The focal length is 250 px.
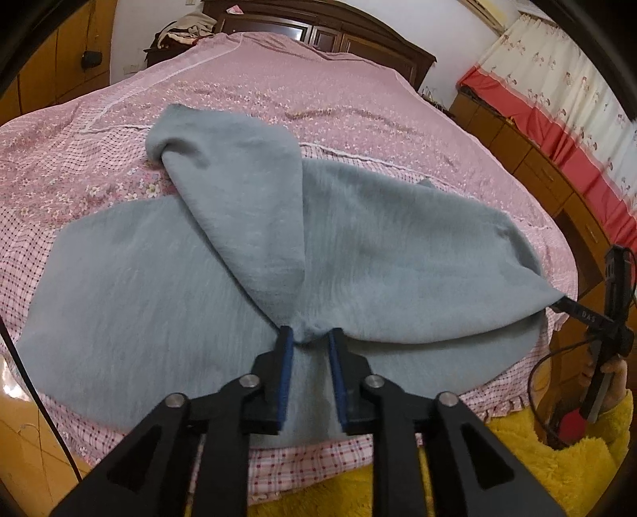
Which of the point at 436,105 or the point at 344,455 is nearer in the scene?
the point at 344,455

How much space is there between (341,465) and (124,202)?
229 millimetres

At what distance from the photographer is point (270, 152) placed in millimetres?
170

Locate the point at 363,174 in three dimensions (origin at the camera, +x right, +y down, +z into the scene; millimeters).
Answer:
(43, -77, 179)

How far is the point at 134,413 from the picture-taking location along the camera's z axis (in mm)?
76

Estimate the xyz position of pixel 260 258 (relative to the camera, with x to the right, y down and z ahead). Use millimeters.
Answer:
(-27, -7, 134)

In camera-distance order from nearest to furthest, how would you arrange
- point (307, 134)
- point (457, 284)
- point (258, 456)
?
point (258, 456) → point (457, 284) → point (307, 134)

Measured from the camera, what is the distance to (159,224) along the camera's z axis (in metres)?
0.135

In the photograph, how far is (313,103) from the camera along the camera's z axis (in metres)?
0.349

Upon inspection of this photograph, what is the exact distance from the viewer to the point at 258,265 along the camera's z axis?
132 mm

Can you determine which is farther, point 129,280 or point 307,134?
point 307,134

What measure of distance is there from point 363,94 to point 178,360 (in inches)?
30.01

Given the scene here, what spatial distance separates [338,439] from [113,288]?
15.1 centimetres

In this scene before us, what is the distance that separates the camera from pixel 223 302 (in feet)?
0.400

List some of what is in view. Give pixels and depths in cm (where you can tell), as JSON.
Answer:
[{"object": "grey pants", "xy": [358, 254], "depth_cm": 15.9}, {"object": "yellow fuzzy sleeve", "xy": [577, 457]}, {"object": "pink bedspread", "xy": [358, 103], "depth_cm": 44.8}, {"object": "dark wooden headboard", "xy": [318, 24]}]

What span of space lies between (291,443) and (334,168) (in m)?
0.186

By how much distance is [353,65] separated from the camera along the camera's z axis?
3.857 feet

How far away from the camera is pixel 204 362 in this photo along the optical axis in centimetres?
10.3
